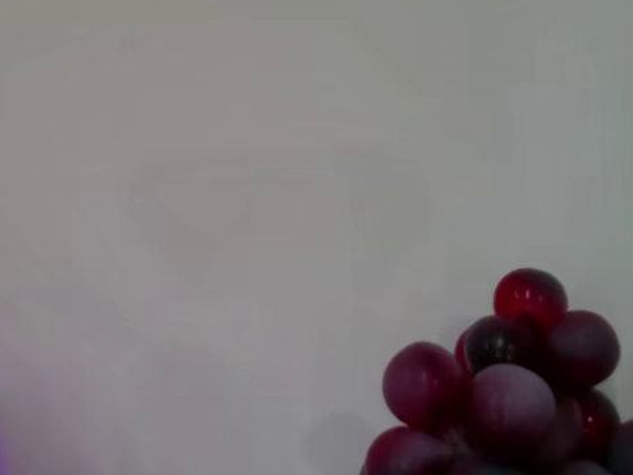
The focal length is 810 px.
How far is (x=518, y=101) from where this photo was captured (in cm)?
29.9

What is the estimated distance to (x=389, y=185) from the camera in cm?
28.8

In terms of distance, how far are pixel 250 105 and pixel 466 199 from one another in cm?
9.9

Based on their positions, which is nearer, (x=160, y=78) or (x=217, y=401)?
(x=217, y=401)

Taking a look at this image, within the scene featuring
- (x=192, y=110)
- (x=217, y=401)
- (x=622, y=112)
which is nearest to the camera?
(x=217, y=401)

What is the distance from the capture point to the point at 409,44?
1.079 ft

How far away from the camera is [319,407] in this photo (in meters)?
0.243

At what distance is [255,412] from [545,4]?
7.89 inches

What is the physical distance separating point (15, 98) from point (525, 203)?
21.8 centimetres

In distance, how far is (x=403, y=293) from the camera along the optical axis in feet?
0.854

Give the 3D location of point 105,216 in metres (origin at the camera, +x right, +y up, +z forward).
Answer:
(-0.078, 0.008, 0.304)

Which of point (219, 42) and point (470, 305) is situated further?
point (219, 42)

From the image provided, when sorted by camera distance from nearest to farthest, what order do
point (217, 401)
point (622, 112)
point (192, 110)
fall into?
point (217, 401)
point (622, 112)
point (192, 110)

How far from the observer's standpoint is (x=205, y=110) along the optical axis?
1.076 feet

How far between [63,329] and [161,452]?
6.1 cm

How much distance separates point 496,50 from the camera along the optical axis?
0.317m

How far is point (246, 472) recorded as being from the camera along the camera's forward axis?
235mm

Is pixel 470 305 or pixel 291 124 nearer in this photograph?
pixel 470 305

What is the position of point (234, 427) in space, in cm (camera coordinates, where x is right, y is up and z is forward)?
(-2.5, -5.7, 24.5)

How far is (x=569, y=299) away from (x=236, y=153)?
135mm

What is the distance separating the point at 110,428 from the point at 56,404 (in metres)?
0.022

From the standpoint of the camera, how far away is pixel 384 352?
9.82 inches

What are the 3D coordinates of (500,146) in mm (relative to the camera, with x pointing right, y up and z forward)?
(66, 32, 288)
